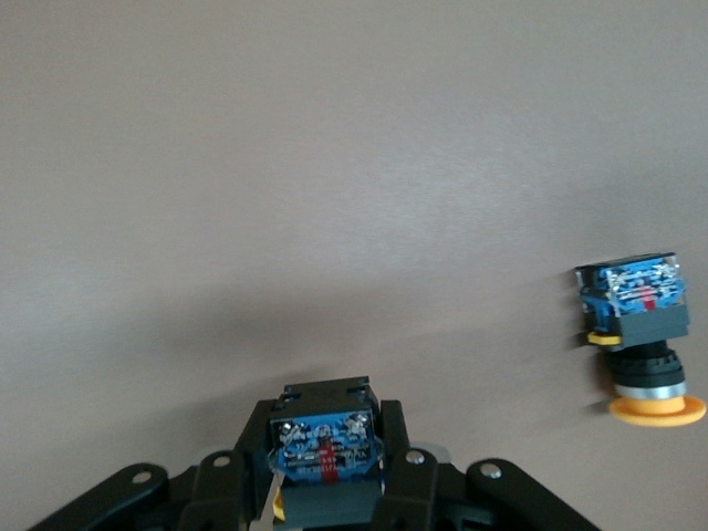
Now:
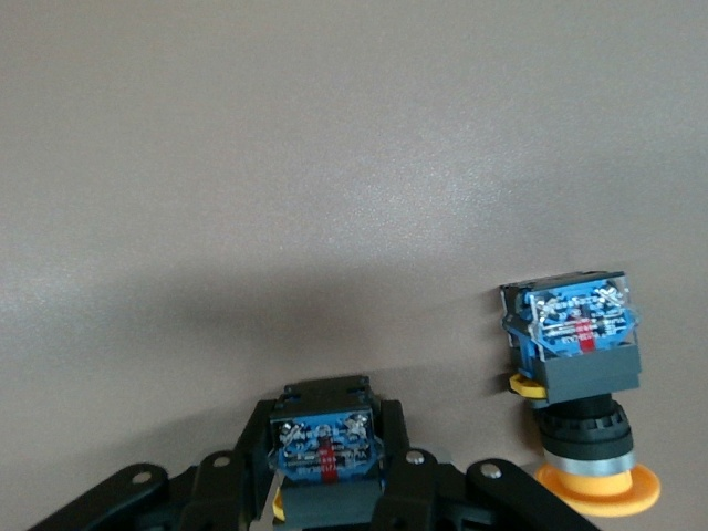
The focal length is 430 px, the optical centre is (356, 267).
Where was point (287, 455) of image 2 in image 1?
moved
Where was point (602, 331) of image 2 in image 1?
[660, 294]
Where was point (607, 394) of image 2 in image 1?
[664, 341]
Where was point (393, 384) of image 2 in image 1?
[498, 342]
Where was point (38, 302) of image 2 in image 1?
[234, 287]
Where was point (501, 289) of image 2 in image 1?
[577, 269]
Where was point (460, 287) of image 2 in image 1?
[547, 268]
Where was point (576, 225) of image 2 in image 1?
[632, 220]
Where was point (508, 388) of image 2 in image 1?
[586, 342]
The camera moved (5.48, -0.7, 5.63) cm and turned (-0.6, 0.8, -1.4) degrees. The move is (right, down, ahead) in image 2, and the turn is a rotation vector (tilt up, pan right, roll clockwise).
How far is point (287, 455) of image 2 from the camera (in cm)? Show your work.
Same point in image 1: it moved, so can't triangulate
Depth by eye ≈ 13.3 cm
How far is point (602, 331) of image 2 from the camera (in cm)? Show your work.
Same point in image 1: (660, 294)
Lens distortion: small
With the camera's turn undone = (660, 294) rotated by (0.6, -0.8, 1.4) degrees = (650, 297)
Shift in x = 650 - 602 = 48 px
Pixels from centre = 650 - 356 = 294 px
Depth = (focal length * move right - pixels from centre * move ahead) / shift = (430 * 5.48 - 294 * 5.63) / 48 = (2356.4 - 1655.22) / 48 = 701.18 / 48 = 14.6 cm
